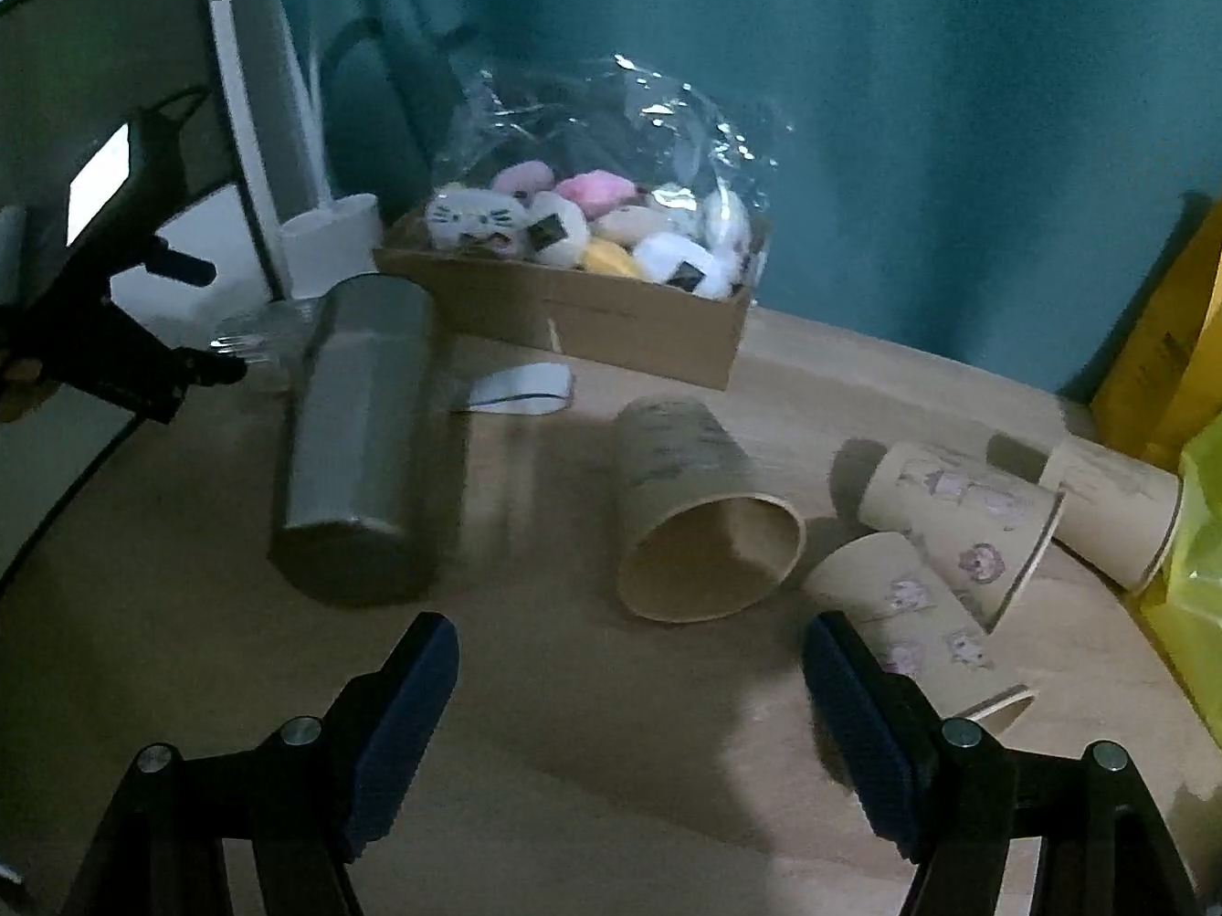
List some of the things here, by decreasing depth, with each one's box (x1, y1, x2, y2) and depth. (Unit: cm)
1. small plush toy: [632, 232, 732, 300], 31.3 cm
2. small plush toy: [592, 205, 675, 247], 31.3 cm
3. cardboard box: [374, 213, 769, 389], 31.2 cm
4. small plush toy: [701, 184, 751, 259], 31.2 cm
5. small plush toy: [581, 237, 646, 280], 30.8 cm
6. small plush toy: [555, 170, 637, 219], 30.8 cm
7. small plush toy: [490, 160, 555, 202], 30.8 cm
8. clear plastic bag: [425, 55, 785, 298], 30.5 cm
9. small plush toy: [527, 191, 590, 268], 30.2 cm
10. small plush toy: [425, 188, 529, 258], 29.6 cm
11. paper cup: [616, 398, 806, 623], 24.1 cm
12. gray metal cylinder: [269, 274, 449, 605], 20.7 cm
13. paper cup: [859, 443, 1064, 630], 18.8 cm
14. paper cup: [803, 532, 1035, 733], 16.1 cm

